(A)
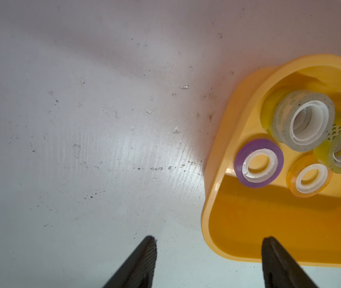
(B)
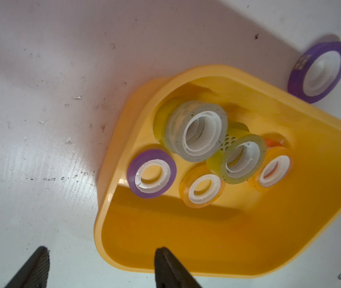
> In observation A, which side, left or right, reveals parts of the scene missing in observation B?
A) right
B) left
B
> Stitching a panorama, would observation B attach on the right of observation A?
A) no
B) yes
B
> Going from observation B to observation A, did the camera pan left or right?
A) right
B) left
B
